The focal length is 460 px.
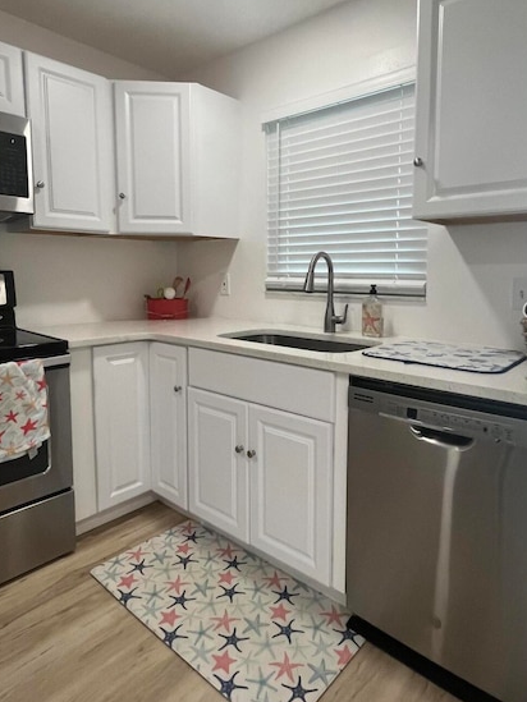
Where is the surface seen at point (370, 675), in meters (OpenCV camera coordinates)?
(0.32, 0.96, 1.44)

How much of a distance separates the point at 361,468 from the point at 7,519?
1.35 metres

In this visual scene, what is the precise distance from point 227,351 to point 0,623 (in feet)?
3.94

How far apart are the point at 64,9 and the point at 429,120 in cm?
180

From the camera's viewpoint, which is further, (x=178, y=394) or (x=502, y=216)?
(x=178, y=394)

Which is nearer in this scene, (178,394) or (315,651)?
(315,651)

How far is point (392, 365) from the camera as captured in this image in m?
1.39

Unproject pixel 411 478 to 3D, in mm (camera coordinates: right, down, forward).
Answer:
(429, 362, 1332)

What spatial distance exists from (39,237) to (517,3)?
87.7 inches

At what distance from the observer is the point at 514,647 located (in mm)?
1190

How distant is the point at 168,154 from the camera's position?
7.49 ft

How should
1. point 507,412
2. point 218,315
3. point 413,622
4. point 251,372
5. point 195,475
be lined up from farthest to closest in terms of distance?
point 218,315, point 195,475, point 251,372, point 413,622, point 507,412

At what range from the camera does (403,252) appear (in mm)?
1922

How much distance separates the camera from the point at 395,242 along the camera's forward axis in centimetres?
195

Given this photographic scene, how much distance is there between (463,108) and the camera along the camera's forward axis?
52.9 inches

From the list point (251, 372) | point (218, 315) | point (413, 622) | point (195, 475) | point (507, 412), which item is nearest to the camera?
point (507, 412)

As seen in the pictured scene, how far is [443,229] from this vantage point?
174 centimetres

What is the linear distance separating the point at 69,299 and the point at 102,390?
711 mm

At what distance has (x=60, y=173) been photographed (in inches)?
81.5

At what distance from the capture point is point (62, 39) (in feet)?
7.50

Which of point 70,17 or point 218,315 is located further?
point 218,315

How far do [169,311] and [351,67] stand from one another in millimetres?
1604

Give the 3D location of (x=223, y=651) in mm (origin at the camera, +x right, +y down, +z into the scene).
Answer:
(-123, 938, 1519)
